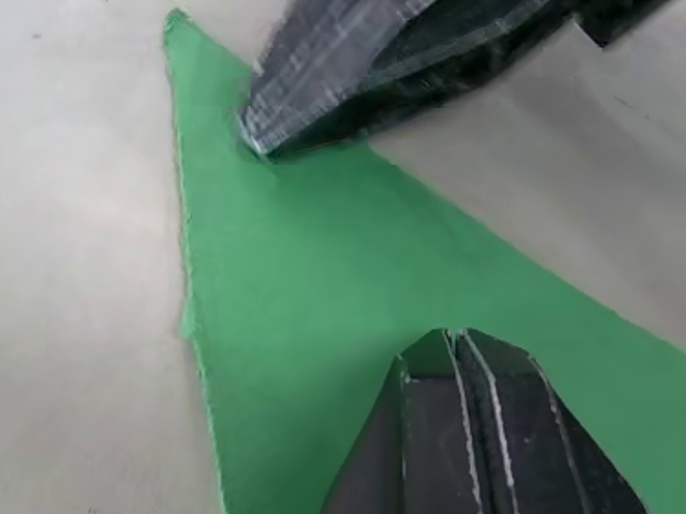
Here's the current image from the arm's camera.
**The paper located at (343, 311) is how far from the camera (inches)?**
approx. 3.9 in

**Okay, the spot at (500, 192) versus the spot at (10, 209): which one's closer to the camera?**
the spot at (10, 209)

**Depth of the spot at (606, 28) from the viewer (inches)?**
approx. 5.0 in

